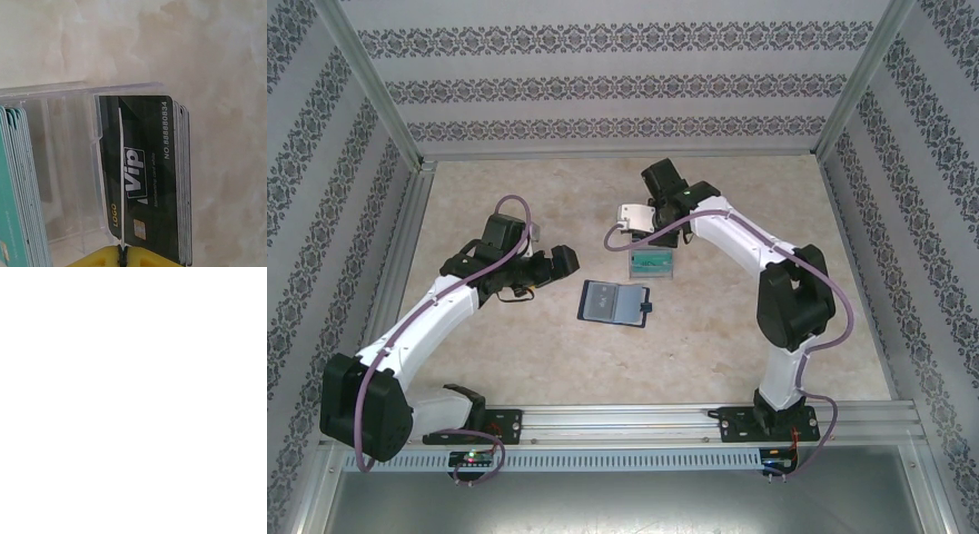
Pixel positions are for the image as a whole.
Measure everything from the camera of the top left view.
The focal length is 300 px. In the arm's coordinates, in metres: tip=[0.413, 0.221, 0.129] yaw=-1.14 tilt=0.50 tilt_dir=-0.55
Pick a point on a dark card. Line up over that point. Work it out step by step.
Dark card: pixel (145, 163)
Where the gripper would land: (50, 176)
Gap right in the image ≈ 0.034 m
Gap up in the image ≈ 0.019 m
Image right, in the arm's axes = (cos(yaw), sin(yaw)) = (cos(-1.14), sin(-1.14)) = (0.418, -0.909)
Image up, in the arm's axes = (-sin(yaw), cos(yaw)) = (0.909, 0.418)
Move = gap right * image right + gap up * image up = 0.034 * (0.418, -0.909) + 0.019 * (0.909, 0.418) = (0.031, -0.023) m
New position = tip + move = (0.413, 0.221) + (0.031, -0.023) = (0.444, 0.198) m
Length of the move = sqrt(0.031^2 + (-0.023)^2) = 0.039 m
Lined up already (within 0.02 m)? 0.039 >= 0.02, so no
